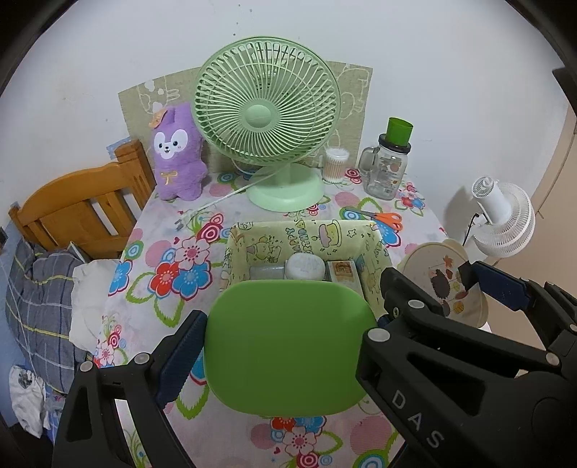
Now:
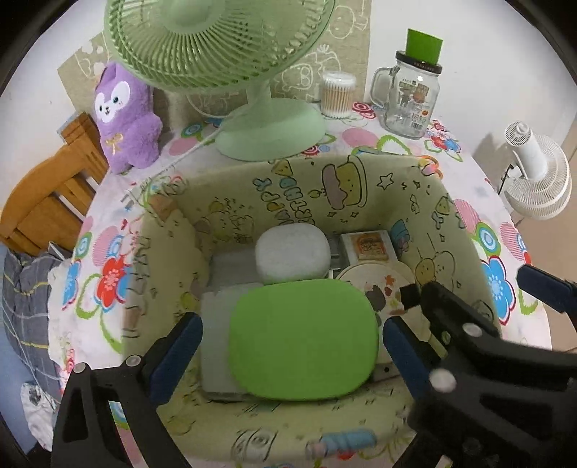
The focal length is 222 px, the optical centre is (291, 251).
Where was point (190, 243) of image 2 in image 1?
[244, 257]
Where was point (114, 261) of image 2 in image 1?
[168, 265]
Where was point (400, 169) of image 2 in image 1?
[360, 227]
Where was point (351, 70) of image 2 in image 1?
[347, 144]
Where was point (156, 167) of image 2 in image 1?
[200, 203]
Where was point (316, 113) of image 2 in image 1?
[318, 179]
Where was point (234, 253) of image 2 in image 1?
[264, 268]
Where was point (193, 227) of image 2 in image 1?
[246, 249]
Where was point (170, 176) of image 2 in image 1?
[212, 212]
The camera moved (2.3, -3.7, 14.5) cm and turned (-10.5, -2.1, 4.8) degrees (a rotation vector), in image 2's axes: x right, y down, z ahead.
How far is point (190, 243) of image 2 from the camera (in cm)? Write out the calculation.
Same point in image 1: (244, 257)
Lens distortion: too large to triangulate
Depth ≈ 15.9 cm
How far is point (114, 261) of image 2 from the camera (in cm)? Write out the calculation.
Same point in image 1: (168, 265)
Lens distortion: too large to triangulate
Depth ≈ 22.0 cm
